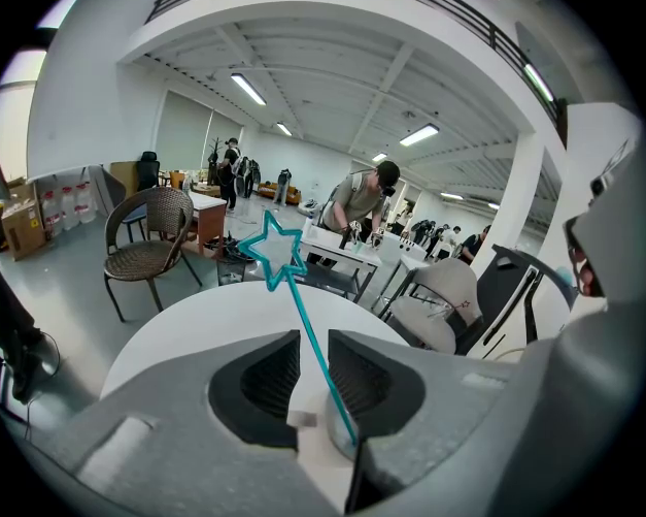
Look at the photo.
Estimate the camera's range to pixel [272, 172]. 16.9ft.
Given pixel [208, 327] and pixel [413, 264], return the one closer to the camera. Pixel [208, 327].
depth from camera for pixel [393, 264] 12.4ft.
